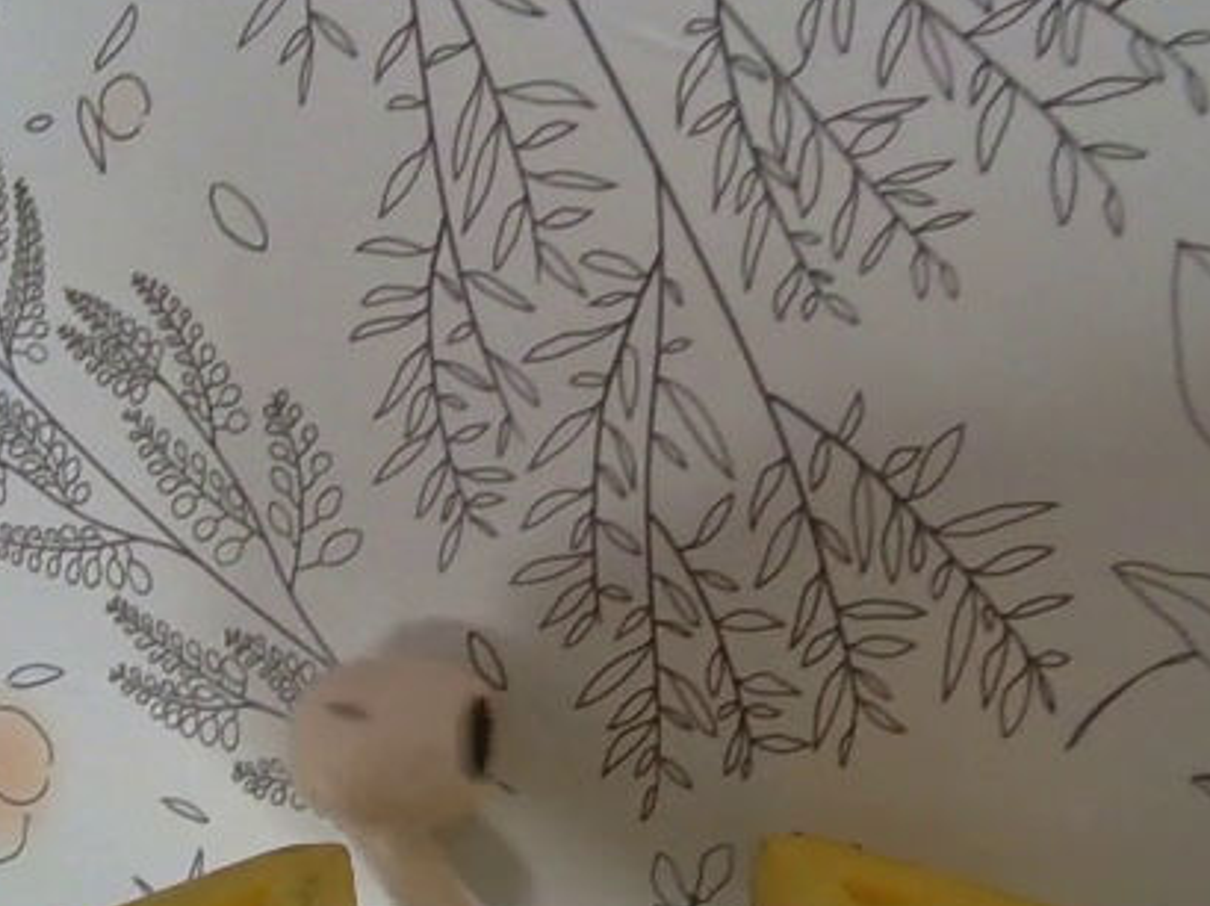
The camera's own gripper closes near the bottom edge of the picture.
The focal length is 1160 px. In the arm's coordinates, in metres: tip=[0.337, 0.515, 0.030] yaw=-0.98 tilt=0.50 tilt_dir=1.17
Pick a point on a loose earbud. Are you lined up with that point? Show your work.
Loose earbud: pixel (417, 765)
Going straight down, the gripper lands at: (586, 847)
Gap right in the image ≈ -0.013 m
Gap up in the image ≈ 0.009 m
Image right, in the arm's axes = (cos(yaw), sin(yaw)) = (cos(-0.98), sin(-0.98)) = (0.557, -0.830)
Image up, in the arm's axes = (-sin(yaw), cos(yaw)) = (0.830, 0.557)
Move = gap right × image right + gap up × image up = -0.013 × (0.557, -0.830) + 0.009 × (0.830, 0.557) = (0.000, 0.016) m
Goal = tip + move = (0.337, 0.515) + (0.000, 0.016) = (0.337, 0.531) m
Distance to move = √(0.000² + 0.016²) = 0.016 m
Lined up (within 0.02 m)? 0.016 < 0.02, so yes
